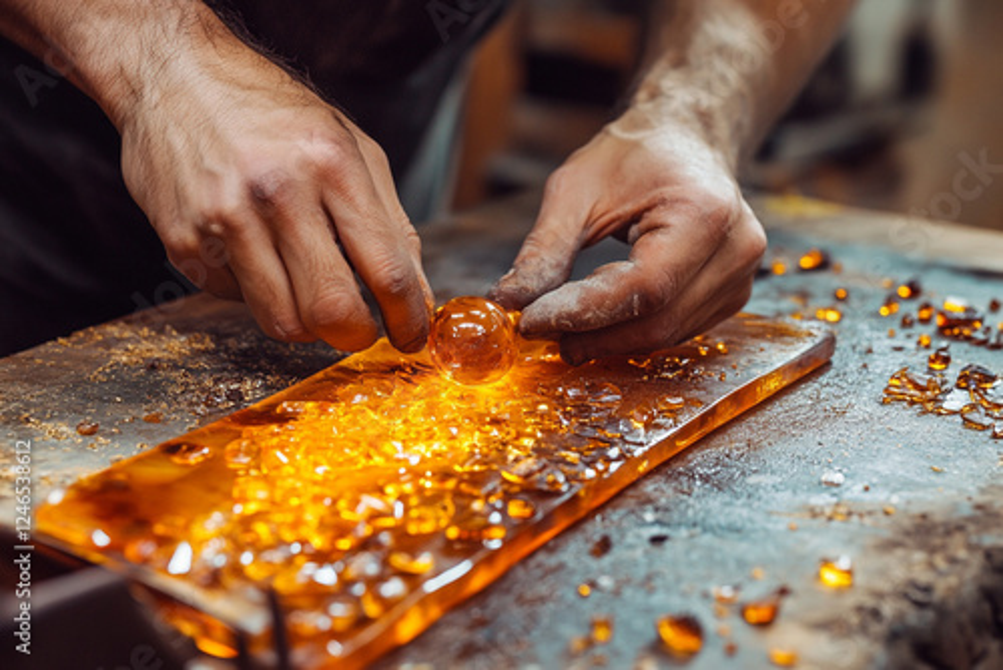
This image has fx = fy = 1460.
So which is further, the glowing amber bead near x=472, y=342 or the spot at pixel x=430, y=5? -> The spot at pixel x=430, y=5.
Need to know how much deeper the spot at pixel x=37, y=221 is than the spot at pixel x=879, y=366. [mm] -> ~101 mm.
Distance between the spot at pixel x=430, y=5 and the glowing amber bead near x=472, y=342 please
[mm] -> ~227 mm.
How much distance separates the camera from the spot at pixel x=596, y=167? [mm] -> ~641 mm.
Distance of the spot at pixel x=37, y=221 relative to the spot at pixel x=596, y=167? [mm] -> ~275 mm.
